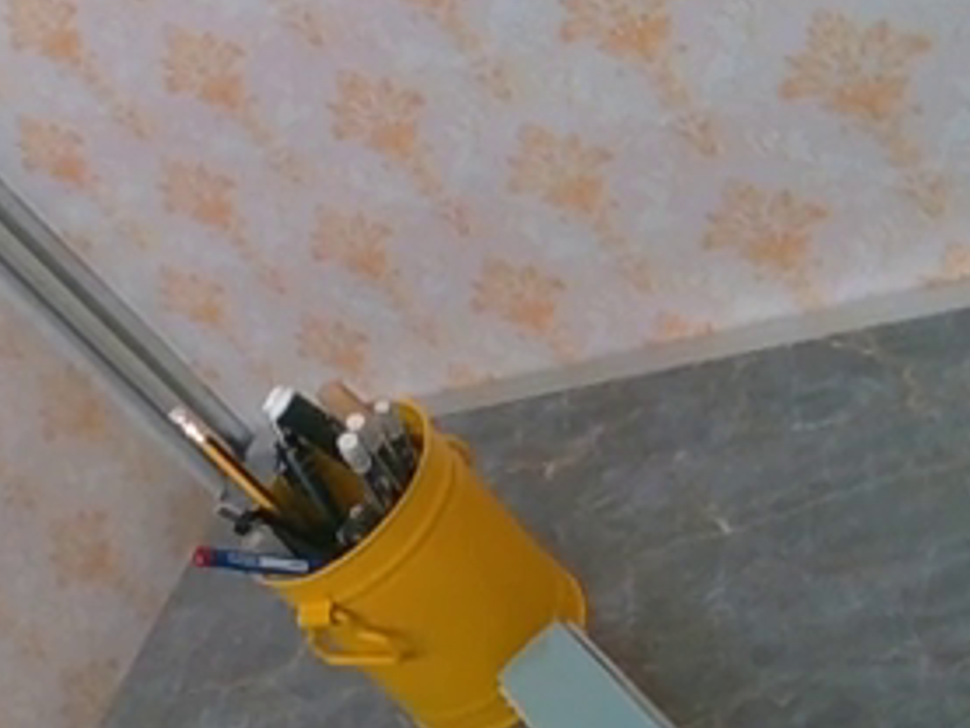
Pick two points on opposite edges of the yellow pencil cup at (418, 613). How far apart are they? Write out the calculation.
True size: about 8.5 cm
Edge pixels: (372, 675), (501, 505)
Size in the image = sqrt((501 - 372)^2 + (675 - 505)^2) = 213 px
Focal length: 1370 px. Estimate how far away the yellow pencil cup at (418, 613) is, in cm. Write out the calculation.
Distance = focal length * true size / size in the image = 1370 * 8.5 / 213 = 54.7 cm
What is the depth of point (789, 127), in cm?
56.8
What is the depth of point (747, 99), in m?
0.567
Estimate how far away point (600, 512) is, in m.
0.614
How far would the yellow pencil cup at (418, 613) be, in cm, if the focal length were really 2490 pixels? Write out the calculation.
Distance = focal length * true size / size in the image = 2490 * 8.5 / 213 = 99.4 cm
